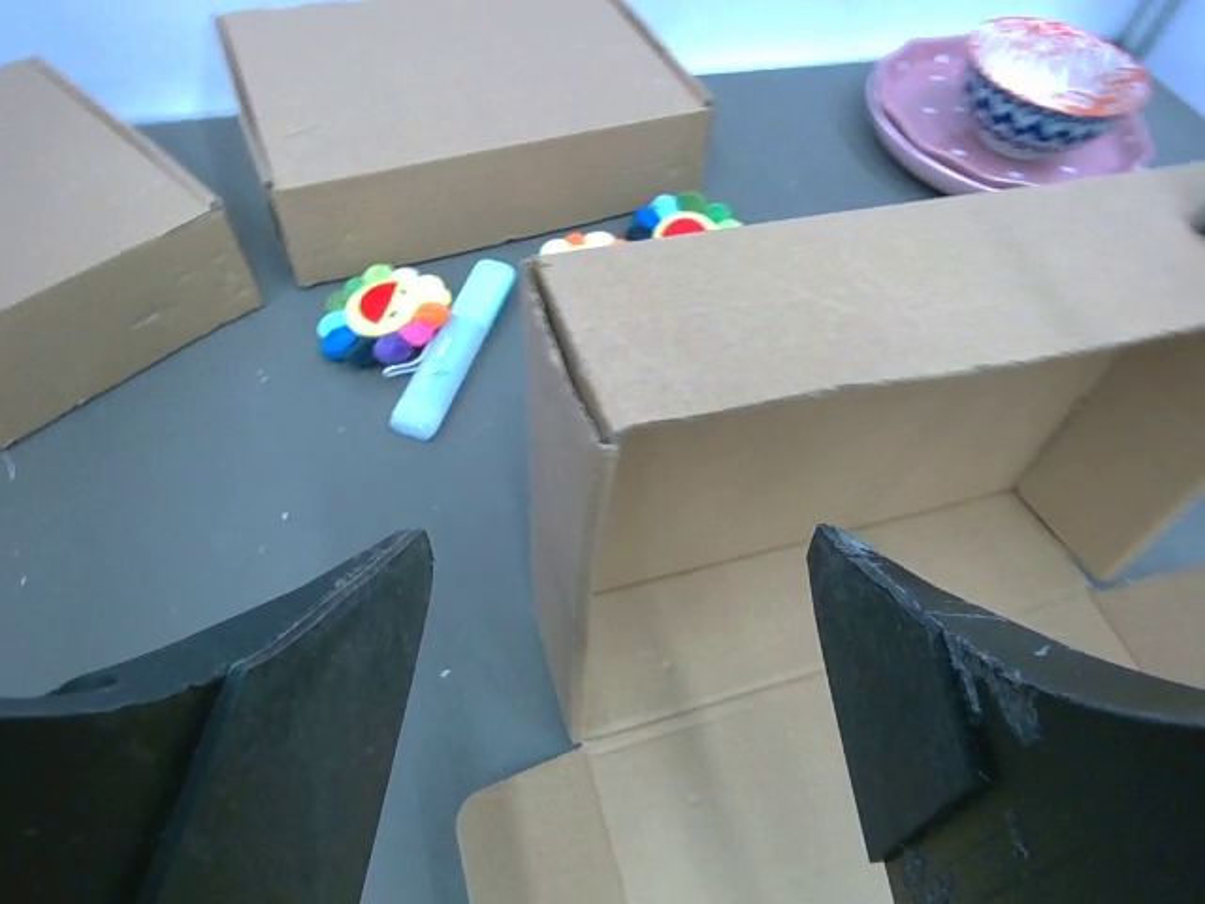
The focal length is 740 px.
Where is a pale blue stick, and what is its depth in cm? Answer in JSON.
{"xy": [424, 403], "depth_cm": 35.9}
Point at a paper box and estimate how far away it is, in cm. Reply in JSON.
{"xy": [420, 130], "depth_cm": 40.2}
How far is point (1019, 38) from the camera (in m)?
0.500
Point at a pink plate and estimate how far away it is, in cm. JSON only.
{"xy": [917, 76], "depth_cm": 55.6}
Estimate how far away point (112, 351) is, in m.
0.352
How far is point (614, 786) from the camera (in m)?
0.280
